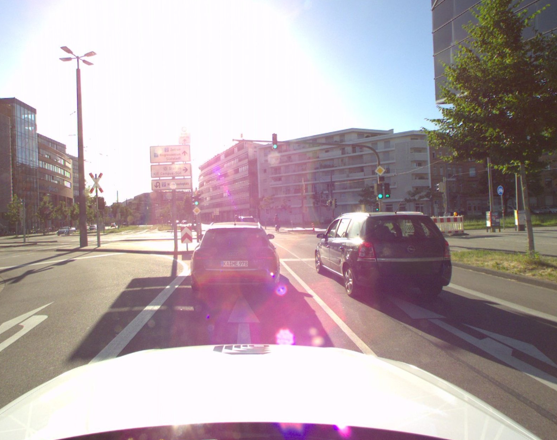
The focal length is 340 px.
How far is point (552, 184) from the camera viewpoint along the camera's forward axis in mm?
79315

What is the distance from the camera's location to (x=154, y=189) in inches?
632

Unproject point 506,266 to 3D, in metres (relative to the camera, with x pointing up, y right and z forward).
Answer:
(-1.15, 5.65, 9.54)

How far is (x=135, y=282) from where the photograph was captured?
8.16 meters

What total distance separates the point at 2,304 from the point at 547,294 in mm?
10641

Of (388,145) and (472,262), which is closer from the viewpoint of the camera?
(472,262)

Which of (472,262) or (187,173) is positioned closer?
(472,262)

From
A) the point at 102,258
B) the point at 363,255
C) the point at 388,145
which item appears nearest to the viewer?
the point at 363,255

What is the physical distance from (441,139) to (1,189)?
75617 mm

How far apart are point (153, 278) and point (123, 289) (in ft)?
3.86

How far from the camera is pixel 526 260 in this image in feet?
31.7

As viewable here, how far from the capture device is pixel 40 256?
16061 mm

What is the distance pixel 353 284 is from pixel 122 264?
847 cm

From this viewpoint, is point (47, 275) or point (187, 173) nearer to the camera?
point (47, 275)

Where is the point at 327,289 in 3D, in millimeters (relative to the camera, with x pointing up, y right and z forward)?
(-1429, 937, 7316)

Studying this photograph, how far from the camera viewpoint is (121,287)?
7528 millimetres

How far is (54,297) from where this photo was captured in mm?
6797

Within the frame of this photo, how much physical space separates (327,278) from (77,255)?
13.2 metres

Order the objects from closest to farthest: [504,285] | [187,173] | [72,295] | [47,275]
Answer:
[72,295] < [504,285] < [47,275] < [187,173]

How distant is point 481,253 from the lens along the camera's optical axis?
11932 millimetres

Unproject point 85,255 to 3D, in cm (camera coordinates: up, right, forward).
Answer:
(-173, -963, 1587)

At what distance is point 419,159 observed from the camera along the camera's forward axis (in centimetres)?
7714

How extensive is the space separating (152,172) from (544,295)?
1469cm
